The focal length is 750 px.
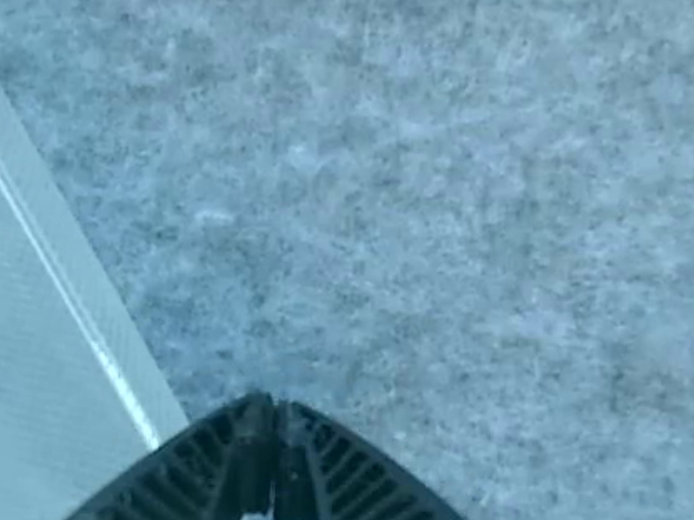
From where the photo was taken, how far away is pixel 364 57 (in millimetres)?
157

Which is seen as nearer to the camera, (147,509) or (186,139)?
(147,509)

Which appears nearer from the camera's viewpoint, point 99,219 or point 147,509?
point 147,509

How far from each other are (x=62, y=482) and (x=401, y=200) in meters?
0.084

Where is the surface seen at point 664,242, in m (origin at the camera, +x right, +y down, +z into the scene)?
(0.061, -0.003, 0.147)

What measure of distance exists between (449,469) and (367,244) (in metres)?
0.046

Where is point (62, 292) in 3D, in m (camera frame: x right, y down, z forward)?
(-0.055, 0.006, 0.145)

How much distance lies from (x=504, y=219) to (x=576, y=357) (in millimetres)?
30

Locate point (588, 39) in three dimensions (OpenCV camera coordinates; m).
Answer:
(0.049, -0.045, 0.156)

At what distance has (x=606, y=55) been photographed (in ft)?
0.508

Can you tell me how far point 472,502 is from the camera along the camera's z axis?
140mm

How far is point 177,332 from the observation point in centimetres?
14.8

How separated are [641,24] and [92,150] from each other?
115mm

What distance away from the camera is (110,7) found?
6.37 inches

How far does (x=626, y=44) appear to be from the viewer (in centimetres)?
15.5

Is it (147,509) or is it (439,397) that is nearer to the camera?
(147,509)

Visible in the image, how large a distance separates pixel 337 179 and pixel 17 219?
0.211ft

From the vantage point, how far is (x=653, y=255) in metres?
0.147

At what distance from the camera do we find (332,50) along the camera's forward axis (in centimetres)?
15.8

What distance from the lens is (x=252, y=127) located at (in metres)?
0.155
